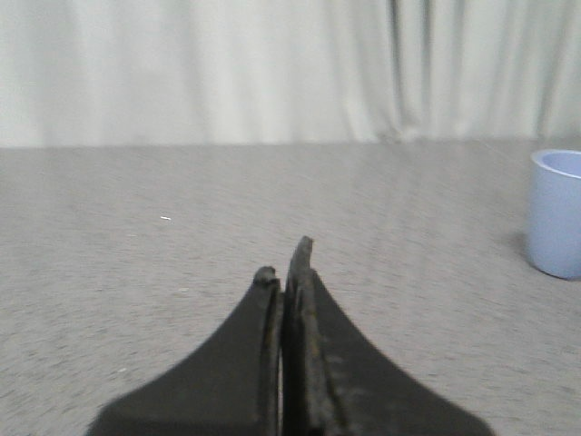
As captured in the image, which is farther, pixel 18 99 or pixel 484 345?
pixel 18 99

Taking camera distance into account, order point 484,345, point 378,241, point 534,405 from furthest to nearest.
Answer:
point 378,241, point 484,345, point 534,405

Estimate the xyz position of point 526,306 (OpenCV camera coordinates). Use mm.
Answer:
(203, 94, 388)

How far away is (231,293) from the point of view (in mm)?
397

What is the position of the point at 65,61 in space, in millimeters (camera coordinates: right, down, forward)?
(-349, -211, 694)

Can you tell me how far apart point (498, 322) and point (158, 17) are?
61.6 cm

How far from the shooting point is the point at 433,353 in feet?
1.10

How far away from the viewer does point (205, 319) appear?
1.202 ft

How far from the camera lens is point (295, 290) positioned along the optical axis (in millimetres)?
109

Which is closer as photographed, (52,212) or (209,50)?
(52,212)

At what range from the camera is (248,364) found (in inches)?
2.78

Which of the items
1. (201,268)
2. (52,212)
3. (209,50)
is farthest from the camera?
(209,50)

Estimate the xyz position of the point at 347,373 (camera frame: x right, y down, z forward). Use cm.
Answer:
(0.9, 2.8, 7.1)

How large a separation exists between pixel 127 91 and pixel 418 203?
491 mm

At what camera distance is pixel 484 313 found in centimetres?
37.9

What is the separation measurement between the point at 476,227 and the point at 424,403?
0.50m

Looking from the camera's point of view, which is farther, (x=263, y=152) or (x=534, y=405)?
(x=263, y=152)

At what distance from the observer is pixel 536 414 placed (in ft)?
0.94

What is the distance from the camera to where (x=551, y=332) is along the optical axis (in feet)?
1.18

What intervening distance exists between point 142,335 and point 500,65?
0.73 m

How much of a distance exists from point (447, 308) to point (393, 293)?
0.151 ft

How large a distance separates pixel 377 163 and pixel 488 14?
12.25 inches

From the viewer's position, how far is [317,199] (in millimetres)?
587
